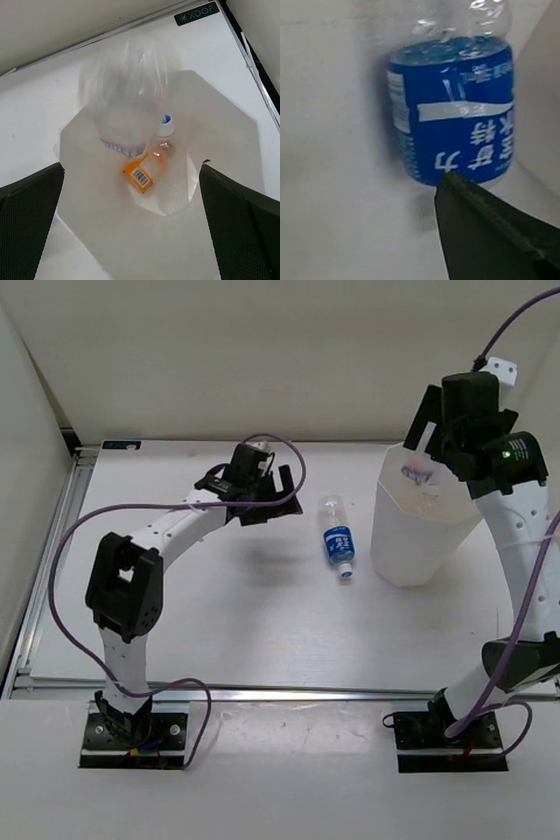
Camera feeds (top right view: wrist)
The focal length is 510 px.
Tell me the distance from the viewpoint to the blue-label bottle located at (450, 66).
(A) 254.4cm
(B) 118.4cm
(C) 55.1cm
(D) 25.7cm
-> D
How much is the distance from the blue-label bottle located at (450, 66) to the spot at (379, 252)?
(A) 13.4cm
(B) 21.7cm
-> A
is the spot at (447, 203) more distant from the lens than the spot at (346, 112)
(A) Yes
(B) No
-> B
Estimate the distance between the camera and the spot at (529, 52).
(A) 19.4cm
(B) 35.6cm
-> B
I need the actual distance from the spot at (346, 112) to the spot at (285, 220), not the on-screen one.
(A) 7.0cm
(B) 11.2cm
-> A
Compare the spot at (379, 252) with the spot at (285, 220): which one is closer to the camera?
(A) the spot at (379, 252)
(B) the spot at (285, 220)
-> B
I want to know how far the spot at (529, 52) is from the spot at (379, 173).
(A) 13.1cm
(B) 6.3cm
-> A
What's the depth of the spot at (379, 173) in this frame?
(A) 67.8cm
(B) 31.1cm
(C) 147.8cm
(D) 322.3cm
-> B
